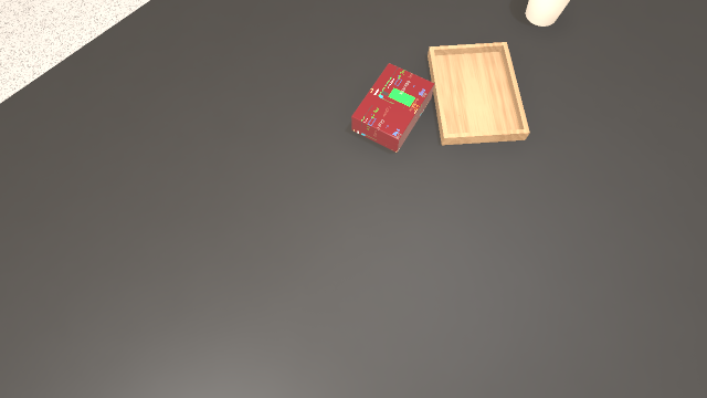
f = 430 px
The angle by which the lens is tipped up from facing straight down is 23 deg.
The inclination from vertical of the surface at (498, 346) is 90 deg.
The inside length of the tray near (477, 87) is 15 cm.
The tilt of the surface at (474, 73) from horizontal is 0 deg.
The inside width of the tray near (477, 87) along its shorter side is 10 cm.
